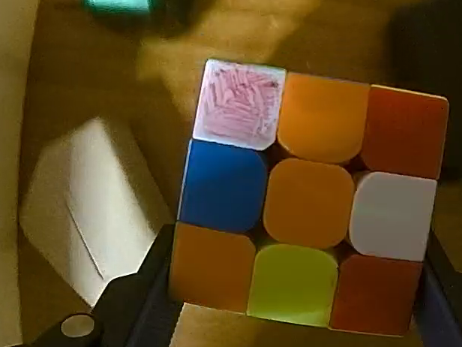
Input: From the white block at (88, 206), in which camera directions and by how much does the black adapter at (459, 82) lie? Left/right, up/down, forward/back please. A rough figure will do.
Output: 0.10 meters to the right, 0.03 meters up and 0.01 meters forward
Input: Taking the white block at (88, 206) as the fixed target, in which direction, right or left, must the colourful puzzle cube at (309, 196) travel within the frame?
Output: Left
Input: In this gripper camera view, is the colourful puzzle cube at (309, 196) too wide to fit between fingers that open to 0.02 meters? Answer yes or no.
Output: Yes
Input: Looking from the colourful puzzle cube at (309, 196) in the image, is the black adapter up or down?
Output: Up
